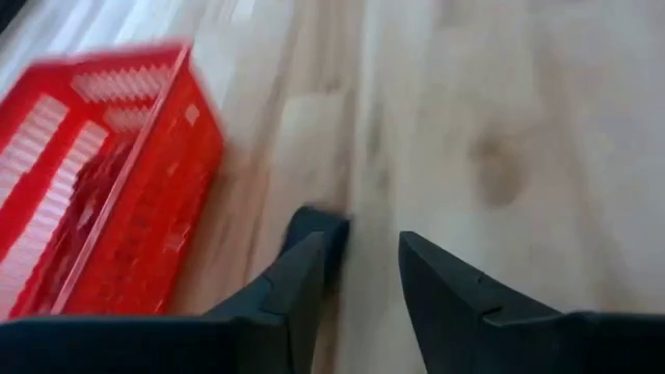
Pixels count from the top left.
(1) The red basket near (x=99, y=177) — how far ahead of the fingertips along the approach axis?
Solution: 0.096 m.
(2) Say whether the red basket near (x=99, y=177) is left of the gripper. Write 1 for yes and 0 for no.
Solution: 1
